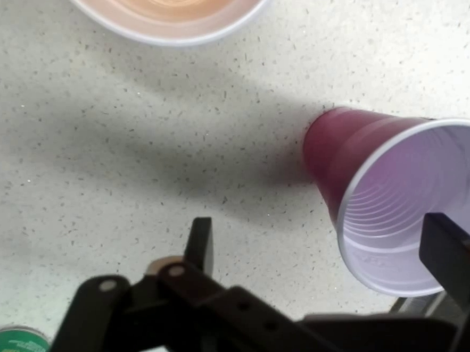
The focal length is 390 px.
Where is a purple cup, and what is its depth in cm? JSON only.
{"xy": [397, 168], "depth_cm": 26.5}
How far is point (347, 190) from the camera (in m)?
0.182
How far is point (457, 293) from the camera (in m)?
0.135
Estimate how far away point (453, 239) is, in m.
0.137
